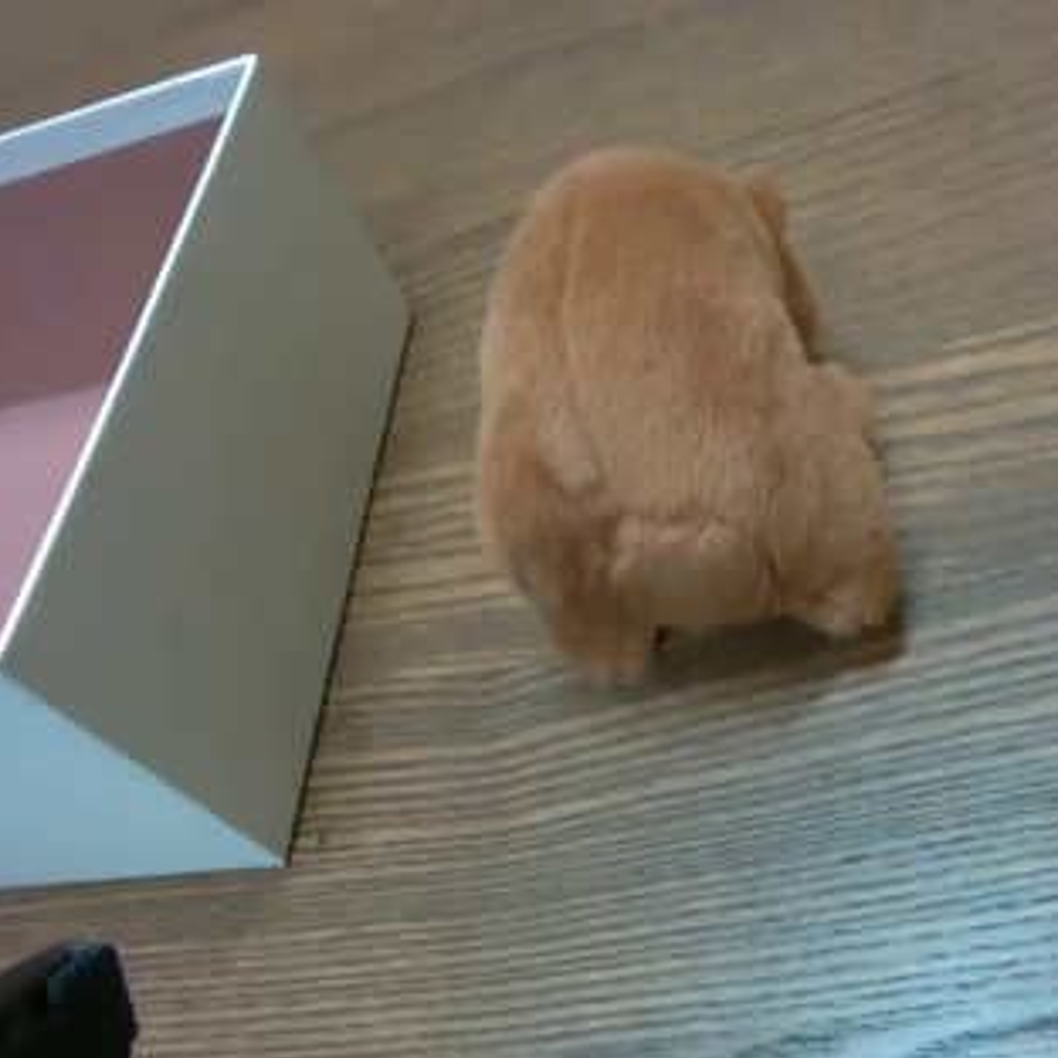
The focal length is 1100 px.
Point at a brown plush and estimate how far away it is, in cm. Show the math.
Pixel: (679, 469)
Endpoints: (611, 150), (708, 628)
Apparent size = √((708 - 611)² + (628 - 150)²) = 488 px
True size ≈ 9.9 cm
Depth = focal length × true size / apparent size = 1100 × 9.9 / 488 = 22.3 cm
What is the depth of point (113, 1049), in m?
0.095
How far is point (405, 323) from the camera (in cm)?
35.0
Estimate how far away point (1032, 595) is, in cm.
23.6
